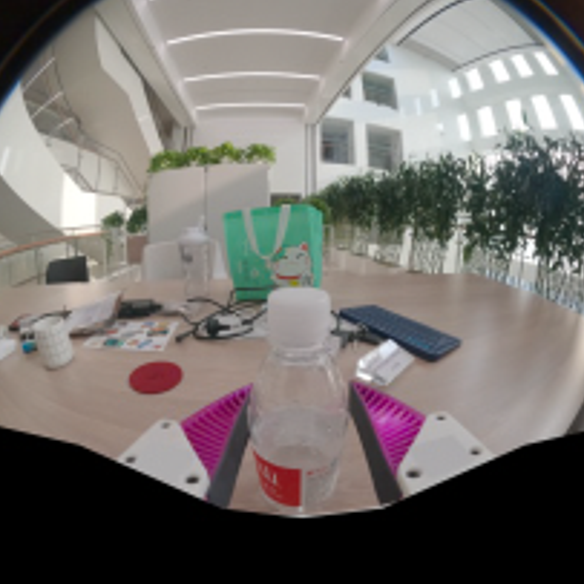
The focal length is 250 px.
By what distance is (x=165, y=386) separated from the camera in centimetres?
29.6

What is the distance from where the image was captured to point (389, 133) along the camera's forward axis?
18.470 ft

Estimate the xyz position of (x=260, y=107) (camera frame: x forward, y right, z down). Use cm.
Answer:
(636.7, -108.8, -585.1)

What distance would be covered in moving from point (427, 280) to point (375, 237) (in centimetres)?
285.2

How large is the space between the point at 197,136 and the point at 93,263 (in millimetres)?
5218

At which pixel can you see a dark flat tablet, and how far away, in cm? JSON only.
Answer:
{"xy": [401, 329], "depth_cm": 46.1}

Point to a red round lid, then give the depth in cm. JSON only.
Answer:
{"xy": [156, 378], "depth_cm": 31.3}

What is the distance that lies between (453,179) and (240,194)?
2.374 meters

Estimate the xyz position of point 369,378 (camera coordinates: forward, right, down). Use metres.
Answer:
(0.323, 0.107, 0.120)

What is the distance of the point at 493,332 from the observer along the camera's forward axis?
1.434ft

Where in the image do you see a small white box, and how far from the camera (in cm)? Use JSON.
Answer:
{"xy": [386, 363], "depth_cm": 33.3}

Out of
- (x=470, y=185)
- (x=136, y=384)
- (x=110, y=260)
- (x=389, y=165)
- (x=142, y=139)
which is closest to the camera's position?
(x=136, y=384)

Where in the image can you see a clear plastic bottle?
(297, 401)

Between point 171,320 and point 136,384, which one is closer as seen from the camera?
point 136,384

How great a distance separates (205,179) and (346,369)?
2.811 m

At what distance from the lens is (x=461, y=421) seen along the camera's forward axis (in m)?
0.215

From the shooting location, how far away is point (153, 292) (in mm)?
761

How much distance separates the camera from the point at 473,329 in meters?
0.467

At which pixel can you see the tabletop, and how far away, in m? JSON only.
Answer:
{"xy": [484, 329], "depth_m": 0.458}

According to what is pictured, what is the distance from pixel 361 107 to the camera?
221.32 inches

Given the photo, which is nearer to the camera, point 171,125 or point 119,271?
point 119,271

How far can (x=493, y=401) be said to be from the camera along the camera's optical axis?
23.0cm
